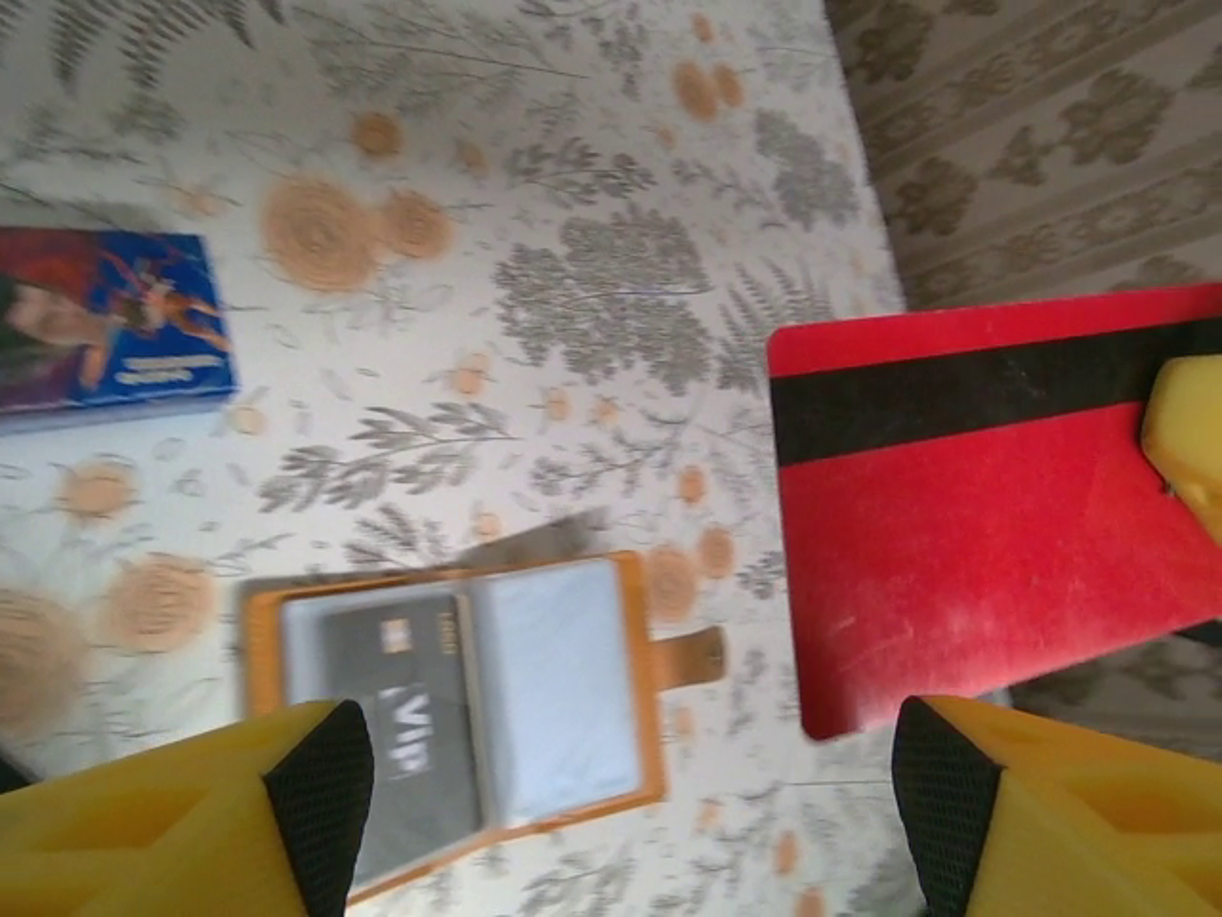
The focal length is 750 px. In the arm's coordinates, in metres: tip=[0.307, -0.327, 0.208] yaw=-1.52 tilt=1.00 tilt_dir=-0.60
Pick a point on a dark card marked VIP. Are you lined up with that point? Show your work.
Dark card marked VIP: at (392, 717)
Going straight down, the gripper lands at: (213, 702)
Error right in the picture ≈ 0.054 m
Error up in the picture ≈ -0.006 m
Picture right, in the arm's axes = (cos(yaw), sin(yaw)) = (cos(-1.52), sin(-1.52)) = (0.051, -0.999)
Picture up, in the arm's axes = (-sin(yaw), cos(yaw)) = (0.999, 0.051)
Move = error right * picture right + error up * picture up = 0.054 * (0.051, -0.999) + (-0.006) * (0.999, 0.051) = (-0.003, -0.054) m
Goal = tip + move = (0.307, -0.327) + (-0.003, -0.054) = (0.304, -0.381) m
Distance to move = sqrt((-0.003)^2 + (-0.054)^2) = 0.054 m
Lined up (within 0.02 m)? 0.054 >= 0.02, so no
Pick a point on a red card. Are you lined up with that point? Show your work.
Red card: at (974, 516)
Going straight down, the gripper lands at: (213, 702)
Error right in the picture ≈ 0.035 m
Error up in the picture ≈ 0.027 m
Picture right, in the arm's axes = (cos(yaw), sin(yaw)) = (cos(-1.52), sin(-1.52)) = (0.051, -0.999)
Picture up, in the arm's axes = (-sin(yaw), cos(yaw)) = (0.999, 0.051)
Move = error right * picture right + error up * picture up = 0.035 * (0.051, -0.999) + 0.027 * (0.999, 0.051) = (0.029, -0.034) m
Goal = tip + move = (0.307, -0.327) + (0.029, -0.034) = (0.336, -0.361) m
Distance to move = sqrt(0.029^2 + (-0.034)^2) = 0.045 m
Lined up (within 0.02 m)? 0.045 >= 0.02, so no
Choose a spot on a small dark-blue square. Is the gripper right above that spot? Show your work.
Small dark-blue square: at (105, 325)
Going straight down, the gripper lands at: (213, 702)
Error right in the picture ≈ -0.049 m
Error up in the picture ≈ 0.101 m
Picture right, in the arm's axes = (cos(yaw), sin(yaw)) = (cos(-1.52), sin(-1.52)) = (0.051, -0.999)
Picture up, in the arm's axes = (-sin(yaw), cos(yaw)) = (0.999, 0.051)
Move = error right * picture right + error up * picture up = -0.049 * (0.051, -0.999) + 0.101 * (0.999, 0.051) = (0.098, 0.054) m
Goal = tip + move = (0.307, -0.327) + (0.098, 0.054) = (0.405, -0.273) m
Distance to move = sqrt(0.098^2 + 0.054^2) = 0.112 m
Lined up (within 0.02 m)? 0.112 >= 0.02, so no
